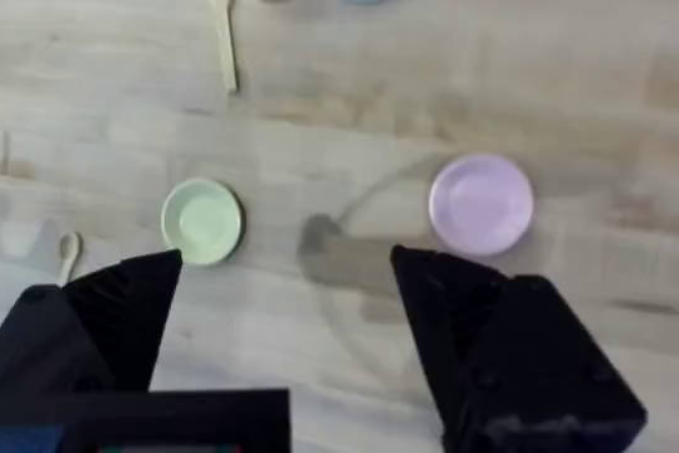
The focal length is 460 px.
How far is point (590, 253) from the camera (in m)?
0.368
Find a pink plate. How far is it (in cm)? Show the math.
Position in the image: (482, 203)
Endpoints: (429, 205), (533, 205)
Size in the image = 533 − 429 = 104 px
Physical size ≈ 8.0 cm
Distance from the camera = focal length × physical size / size in the image = 460 × 8.0 / 104 = 35.4 cm
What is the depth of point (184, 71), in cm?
43.7
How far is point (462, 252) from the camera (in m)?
0.389
